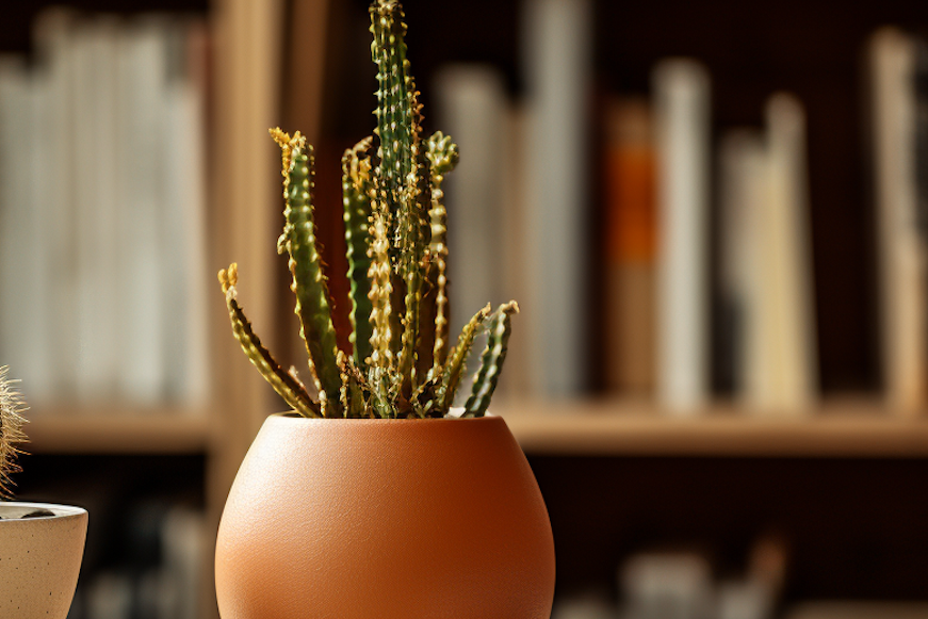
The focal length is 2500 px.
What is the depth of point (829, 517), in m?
2.00
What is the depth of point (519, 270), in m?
1.81
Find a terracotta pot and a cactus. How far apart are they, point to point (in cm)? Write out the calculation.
Terracotta pot: at (383, 569), depth ≈ 100.7 cm
Cactus: at (375, 265), depth ≈ 106.0 cm
Gap across the image ≈ 12.5 cm
Depth gap = 106.0 - 100.7 = 5.3 cm
Total distance = √(gap across the image² + depth gap²) = √(12.5² + 5.3²) = 13.6 cm
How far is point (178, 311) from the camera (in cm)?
179.9
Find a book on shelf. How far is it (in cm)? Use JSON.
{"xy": [557, 178], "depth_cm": 177.9}
